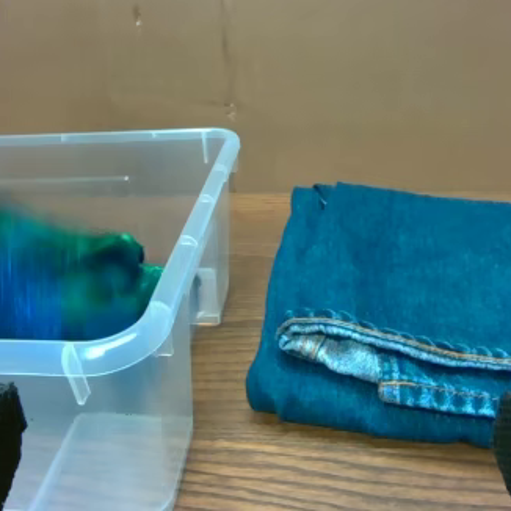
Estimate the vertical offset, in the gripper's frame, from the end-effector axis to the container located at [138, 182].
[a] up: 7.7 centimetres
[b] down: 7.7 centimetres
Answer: [b]
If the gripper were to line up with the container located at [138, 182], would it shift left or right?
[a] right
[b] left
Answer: [b]
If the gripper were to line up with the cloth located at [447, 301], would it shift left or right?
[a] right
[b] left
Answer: [a]
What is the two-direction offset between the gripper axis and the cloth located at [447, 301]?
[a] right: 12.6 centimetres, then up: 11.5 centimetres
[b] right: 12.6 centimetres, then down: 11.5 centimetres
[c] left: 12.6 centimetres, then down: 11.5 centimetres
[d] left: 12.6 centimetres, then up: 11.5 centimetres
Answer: [b]
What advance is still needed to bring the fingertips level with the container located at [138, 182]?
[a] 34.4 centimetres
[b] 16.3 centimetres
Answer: [a]
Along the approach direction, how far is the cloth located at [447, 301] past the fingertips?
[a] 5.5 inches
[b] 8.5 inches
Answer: [b]
